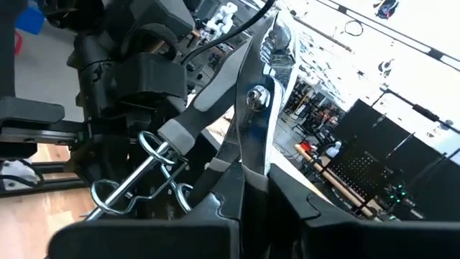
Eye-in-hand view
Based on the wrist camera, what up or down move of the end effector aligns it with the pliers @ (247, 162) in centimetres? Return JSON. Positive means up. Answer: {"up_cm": 1.2}
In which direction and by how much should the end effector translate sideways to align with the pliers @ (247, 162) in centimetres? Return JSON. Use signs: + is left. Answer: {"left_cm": 0.4}
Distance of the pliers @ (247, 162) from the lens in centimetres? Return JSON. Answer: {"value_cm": 9.1}
